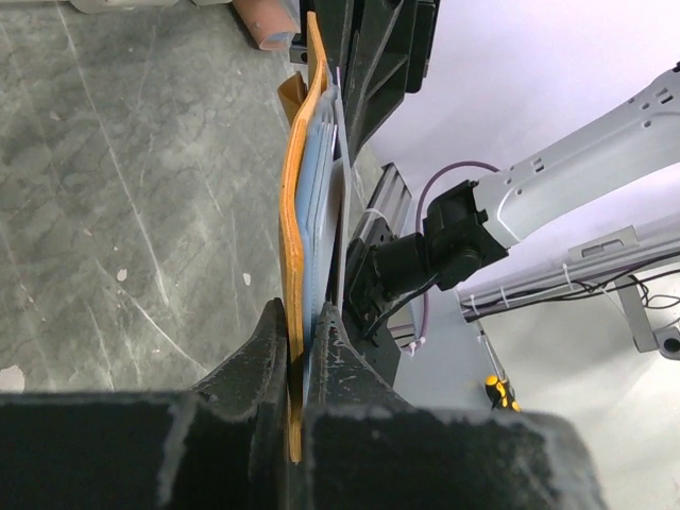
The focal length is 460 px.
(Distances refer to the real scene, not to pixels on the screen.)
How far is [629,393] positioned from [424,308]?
79.2cm

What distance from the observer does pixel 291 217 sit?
0.11 meters

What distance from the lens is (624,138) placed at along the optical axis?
1.256ft

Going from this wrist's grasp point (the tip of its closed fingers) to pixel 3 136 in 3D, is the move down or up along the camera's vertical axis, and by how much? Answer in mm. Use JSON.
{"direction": "up", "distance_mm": 77}

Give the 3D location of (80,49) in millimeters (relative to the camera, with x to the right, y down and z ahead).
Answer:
(-162, -128, 279)

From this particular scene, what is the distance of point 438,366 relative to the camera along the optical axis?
2.078ft

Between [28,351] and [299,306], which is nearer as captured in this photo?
[299,306]

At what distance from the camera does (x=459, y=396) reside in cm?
66.5

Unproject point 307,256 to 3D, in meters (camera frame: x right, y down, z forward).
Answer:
(-0.008, 0.000, 0.111)

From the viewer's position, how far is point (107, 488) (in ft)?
0.10

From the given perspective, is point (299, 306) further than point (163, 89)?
No

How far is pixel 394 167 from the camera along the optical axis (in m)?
0.78

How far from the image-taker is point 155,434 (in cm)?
3.2

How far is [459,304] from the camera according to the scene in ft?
2.75

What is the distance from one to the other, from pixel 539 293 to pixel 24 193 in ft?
2.50

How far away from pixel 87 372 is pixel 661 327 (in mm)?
888

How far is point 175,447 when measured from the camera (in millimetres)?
32

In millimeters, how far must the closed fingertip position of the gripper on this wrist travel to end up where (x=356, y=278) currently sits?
338

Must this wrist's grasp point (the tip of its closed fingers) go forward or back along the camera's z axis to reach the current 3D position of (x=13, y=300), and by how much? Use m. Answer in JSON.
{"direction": "forward", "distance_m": 0.049}

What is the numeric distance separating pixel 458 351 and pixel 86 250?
2.031ft

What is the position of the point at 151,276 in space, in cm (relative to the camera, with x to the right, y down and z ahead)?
(-11.2, 1.3, 26.8)

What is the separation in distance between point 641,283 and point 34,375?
84.8 cm

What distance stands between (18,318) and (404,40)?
22.5cm

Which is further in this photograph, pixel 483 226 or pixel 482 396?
pixel 482 396

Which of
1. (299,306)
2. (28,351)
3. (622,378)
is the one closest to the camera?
(299,306)

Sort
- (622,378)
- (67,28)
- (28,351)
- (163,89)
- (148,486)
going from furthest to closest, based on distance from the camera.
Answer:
(622,378) > (163,89) > (67,28) > (28,351) > (148,486)

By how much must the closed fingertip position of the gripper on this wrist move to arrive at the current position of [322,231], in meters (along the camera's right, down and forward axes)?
(0.005, -0.024, -0.031)
